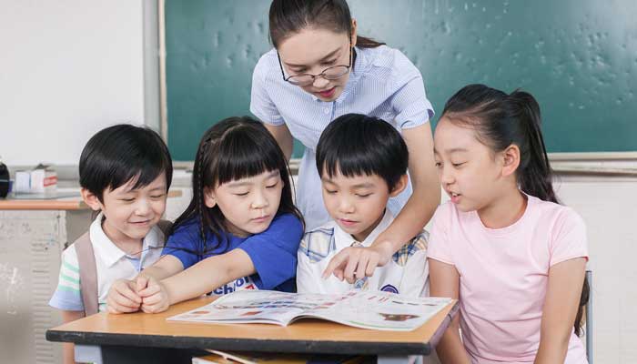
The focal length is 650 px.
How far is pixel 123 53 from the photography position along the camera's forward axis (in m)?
3.17

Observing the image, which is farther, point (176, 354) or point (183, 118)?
point (183, 118)

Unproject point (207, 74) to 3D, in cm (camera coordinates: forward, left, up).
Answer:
(309, 53, 51)

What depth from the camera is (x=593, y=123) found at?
8.81 ft

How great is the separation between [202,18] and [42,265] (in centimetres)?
132

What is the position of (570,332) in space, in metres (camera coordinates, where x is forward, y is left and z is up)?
(1.36, -0.52, -0.31)

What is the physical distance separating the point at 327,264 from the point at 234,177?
0.32m

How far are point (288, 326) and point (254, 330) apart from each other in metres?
0.06

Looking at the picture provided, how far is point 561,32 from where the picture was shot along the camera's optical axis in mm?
2680

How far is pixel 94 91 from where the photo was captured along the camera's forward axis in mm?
3221

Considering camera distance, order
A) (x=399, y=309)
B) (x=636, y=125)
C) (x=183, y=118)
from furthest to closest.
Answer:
(x=183, y=118) > (x=636, y=125) > (x=399, y=309)

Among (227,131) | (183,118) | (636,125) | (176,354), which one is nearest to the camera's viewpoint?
(176,354)

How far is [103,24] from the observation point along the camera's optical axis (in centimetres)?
320

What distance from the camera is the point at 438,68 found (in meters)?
2.82

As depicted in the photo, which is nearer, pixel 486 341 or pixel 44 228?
pixel 486 341

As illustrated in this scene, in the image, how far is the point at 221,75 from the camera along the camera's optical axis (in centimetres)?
307

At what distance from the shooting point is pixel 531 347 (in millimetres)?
1452

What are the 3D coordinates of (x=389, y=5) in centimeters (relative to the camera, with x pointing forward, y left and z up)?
(285, -31, 78)

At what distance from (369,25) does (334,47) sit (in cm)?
146

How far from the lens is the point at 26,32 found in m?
3.32

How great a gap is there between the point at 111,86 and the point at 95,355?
2.35m

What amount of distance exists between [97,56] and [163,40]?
356 mm

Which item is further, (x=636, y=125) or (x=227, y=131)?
(x=636, y=125)
